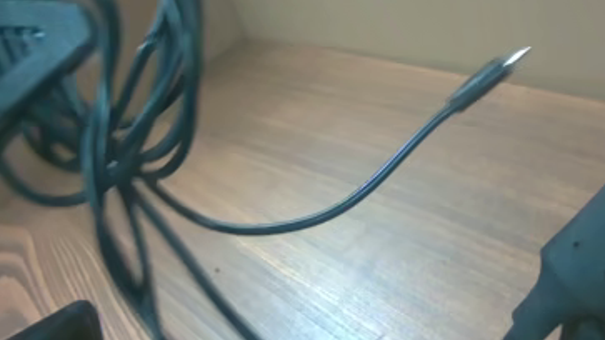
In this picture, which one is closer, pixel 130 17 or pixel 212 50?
pixel 130 17

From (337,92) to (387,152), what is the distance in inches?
7.54

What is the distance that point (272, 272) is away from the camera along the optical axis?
1.957 ft

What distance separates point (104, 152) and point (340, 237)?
16.98 inches

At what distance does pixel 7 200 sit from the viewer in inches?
37.67

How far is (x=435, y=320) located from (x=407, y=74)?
1.391ft

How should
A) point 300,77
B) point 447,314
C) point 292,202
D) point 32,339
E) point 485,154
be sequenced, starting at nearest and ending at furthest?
point 32,339
point 447,314
point 485,154
point 292,202
point 300,77

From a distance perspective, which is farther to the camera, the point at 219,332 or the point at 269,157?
the point at 269,157

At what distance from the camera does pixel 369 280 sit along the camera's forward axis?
0.539 meters

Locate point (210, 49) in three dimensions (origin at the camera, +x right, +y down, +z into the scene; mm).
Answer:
(-182, -245, 1088)

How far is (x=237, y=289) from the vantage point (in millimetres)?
597

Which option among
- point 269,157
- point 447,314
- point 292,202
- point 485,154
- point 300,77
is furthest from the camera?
point 300,77

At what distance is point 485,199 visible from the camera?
55.9 centimetres

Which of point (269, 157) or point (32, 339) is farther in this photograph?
point (269, 157)

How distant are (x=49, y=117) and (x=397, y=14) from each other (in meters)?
0.660

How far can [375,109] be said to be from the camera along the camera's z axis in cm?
75.8

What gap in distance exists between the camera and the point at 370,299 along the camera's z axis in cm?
52.1

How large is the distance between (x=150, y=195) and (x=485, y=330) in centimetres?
52.4

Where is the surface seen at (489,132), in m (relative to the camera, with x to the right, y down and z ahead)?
(0.224, -0.045, 0.632)

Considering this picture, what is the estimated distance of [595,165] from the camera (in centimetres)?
53.5

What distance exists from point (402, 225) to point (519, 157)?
5.98 inches

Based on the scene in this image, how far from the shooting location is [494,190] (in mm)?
563

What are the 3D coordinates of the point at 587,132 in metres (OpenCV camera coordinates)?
(0.314, -0.041, 0.572)
